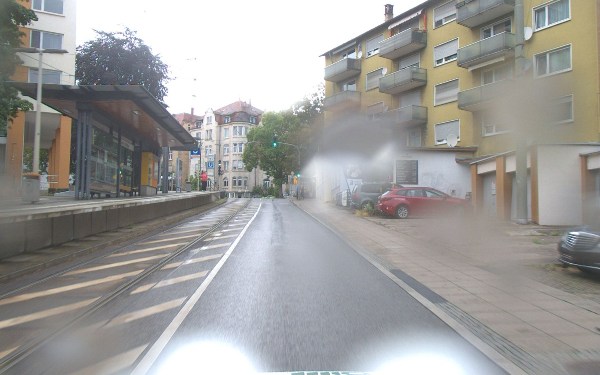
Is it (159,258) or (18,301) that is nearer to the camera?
(18,301)

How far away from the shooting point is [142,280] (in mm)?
7637

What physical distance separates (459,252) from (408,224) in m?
7.88

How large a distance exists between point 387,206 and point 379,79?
71.1ft

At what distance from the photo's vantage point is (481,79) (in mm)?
33648

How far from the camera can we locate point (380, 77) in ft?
132

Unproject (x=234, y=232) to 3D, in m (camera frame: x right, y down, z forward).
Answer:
(-2.19, 1.42, 15.75)

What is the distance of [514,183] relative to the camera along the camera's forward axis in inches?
904

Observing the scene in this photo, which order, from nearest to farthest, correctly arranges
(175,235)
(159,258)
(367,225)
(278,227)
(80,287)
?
(80,287) → (159,258) → (175,235) → (278,227) → (367,225)

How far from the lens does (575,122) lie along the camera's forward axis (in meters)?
28.0

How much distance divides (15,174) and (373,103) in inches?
1099

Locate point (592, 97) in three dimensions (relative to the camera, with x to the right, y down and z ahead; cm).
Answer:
(1552, -448, 2723)

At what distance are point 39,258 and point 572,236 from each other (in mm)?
9371

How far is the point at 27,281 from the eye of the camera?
758 cm

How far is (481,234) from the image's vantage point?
15877mm

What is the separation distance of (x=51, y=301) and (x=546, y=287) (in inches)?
271

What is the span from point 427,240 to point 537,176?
8.70 meters

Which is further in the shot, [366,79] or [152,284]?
[366,79]

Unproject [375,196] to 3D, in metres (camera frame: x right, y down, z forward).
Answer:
(3.81, 0.59, 27.27)

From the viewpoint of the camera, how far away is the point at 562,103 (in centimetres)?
2914

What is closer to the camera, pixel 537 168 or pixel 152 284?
pixel 152 284

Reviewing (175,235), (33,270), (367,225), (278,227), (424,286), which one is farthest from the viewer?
(367,225)

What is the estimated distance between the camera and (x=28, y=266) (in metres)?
8.30
